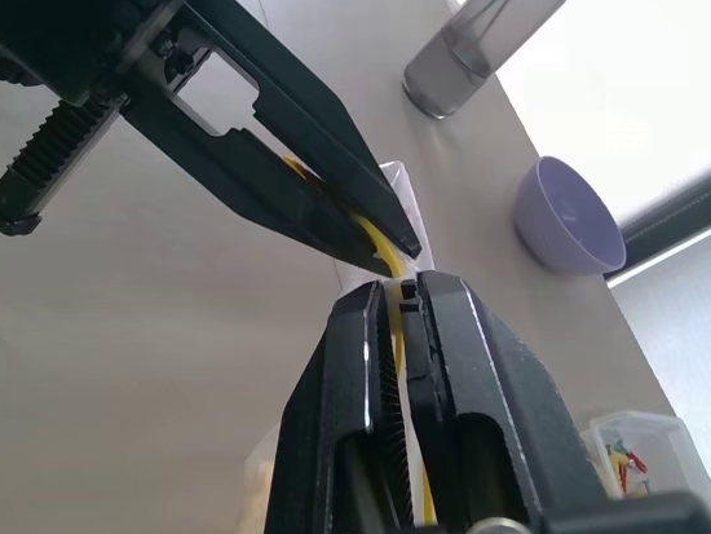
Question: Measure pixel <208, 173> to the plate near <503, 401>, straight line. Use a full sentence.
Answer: The camera can't see the plate from here.

Question: distance camera the smooth yellow plastic seal strip
Use a full sentence.
Answer: Measured from the camera, the smooth yellow plastic seal strip is 121 mm away.

